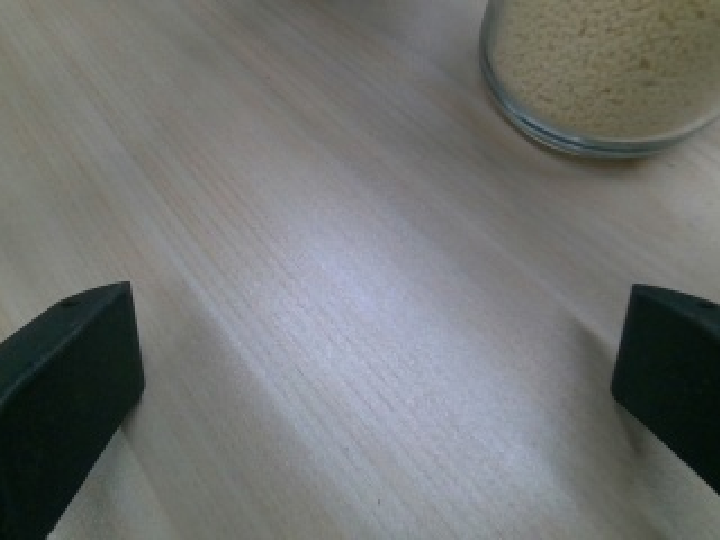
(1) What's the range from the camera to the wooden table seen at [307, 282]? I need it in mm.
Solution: About 143 millimetres
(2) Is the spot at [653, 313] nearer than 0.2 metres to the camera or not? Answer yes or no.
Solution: Yes
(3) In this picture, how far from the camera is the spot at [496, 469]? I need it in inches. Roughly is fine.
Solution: About 5 inches
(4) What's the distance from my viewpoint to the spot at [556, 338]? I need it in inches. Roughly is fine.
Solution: About 6 inches
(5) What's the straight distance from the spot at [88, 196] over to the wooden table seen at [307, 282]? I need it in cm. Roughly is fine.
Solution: About 8 centimetres
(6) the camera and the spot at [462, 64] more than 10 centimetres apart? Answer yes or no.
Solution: Yes
